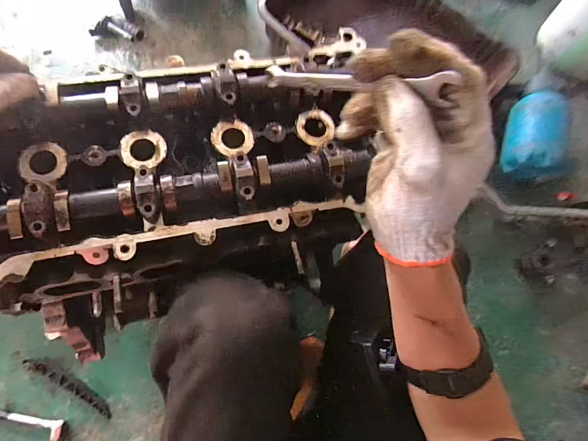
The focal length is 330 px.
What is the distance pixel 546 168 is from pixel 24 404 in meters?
1.293

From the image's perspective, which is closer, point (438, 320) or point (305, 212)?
point (438, 320)

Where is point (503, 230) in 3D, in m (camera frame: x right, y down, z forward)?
(0.525, 0.025, 0.911)

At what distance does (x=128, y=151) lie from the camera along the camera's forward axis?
29.9 cm

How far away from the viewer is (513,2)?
109.8 centimetres

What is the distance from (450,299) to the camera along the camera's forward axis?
268 mm

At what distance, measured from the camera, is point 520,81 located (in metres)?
1.009

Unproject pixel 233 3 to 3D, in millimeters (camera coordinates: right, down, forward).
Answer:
(-192, -674, 1020)

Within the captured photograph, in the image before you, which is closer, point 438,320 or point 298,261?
point 438,320

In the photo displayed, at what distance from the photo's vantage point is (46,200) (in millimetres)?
253

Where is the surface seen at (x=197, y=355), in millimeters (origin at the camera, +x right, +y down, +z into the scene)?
(-80, 110, 266)

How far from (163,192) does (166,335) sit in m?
0.123

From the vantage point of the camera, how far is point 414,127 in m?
0.197

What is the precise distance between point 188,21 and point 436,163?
1.079 m

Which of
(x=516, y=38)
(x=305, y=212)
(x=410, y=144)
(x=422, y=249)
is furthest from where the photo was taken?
(x=516, y=38)

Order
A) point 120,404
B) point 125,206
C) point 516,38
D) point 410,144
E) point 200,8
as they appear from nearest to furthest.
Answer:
point 410,144
point 125,206
point 120,404
point 200,8
point 516,38

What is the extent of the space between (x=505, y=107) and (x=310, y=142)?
2.927ft

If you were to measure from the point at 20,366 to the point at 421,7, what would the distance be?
1.379 metres

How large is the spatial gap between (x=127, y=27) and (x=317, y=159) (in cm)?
93.8

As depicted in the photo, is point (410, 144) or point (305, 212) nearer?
point (410, 144)

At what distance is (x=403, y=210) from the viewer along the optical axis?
0.719 feet

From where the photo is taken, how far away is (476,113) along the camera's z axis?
0.199 m

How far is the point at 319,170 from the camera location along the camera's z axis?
320 mm
